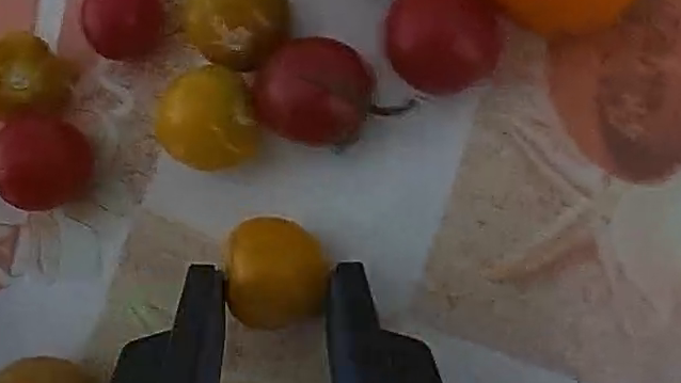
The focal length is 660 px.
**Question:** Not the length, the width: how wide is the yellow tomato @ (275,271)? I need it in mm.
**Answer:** About 20 mm.

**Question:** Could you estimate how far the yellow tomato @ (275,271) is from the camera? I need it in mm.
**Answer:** It's roughly 118 mm from the lens.

